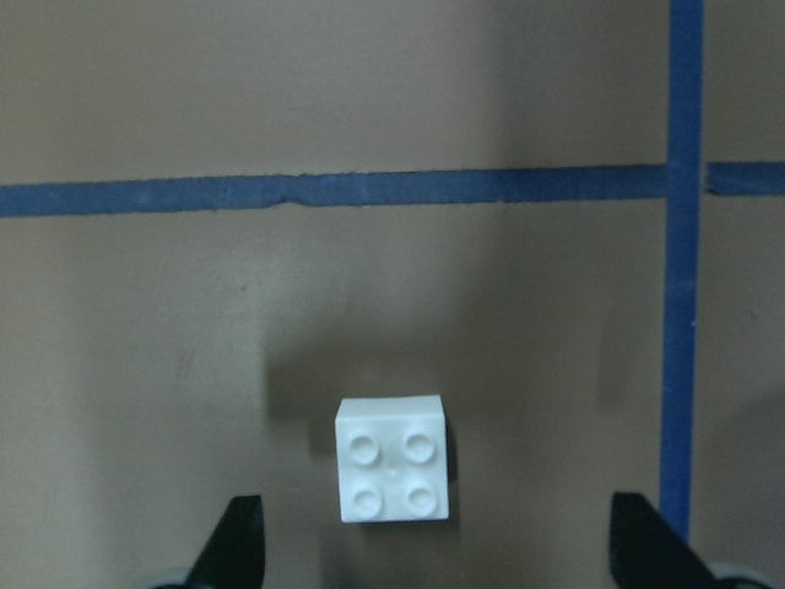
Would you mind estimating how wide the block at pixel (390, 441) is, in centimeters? 3.0 cm
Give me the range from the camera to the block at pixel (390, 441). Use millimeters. 159 mm
